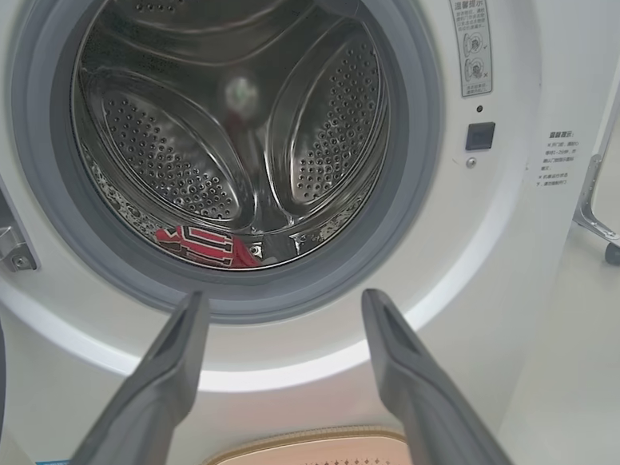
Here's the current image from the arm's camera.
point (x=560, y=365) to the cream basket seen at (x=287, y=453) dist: 63.3 centimetres
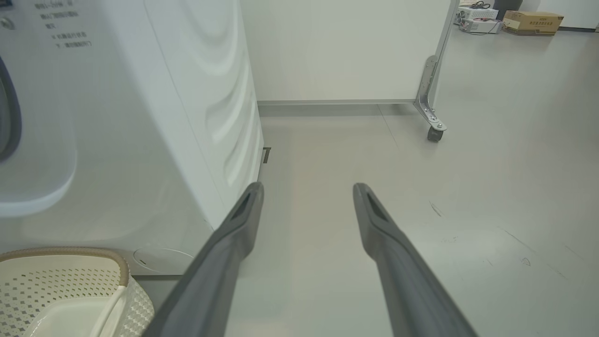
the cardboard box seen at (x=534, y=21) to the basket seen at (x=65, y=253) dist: 332.4 centimetres
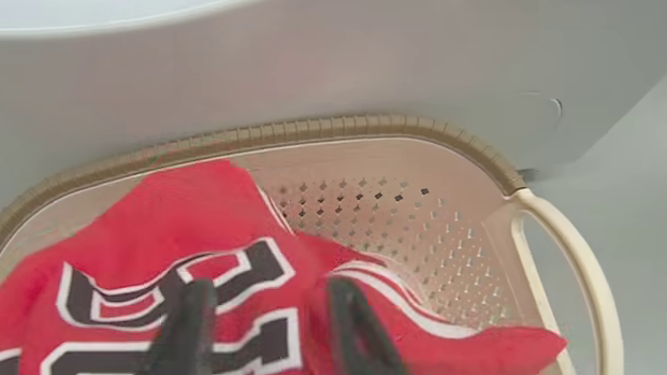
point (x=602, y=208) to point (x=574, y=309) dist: 10.6 centimetres
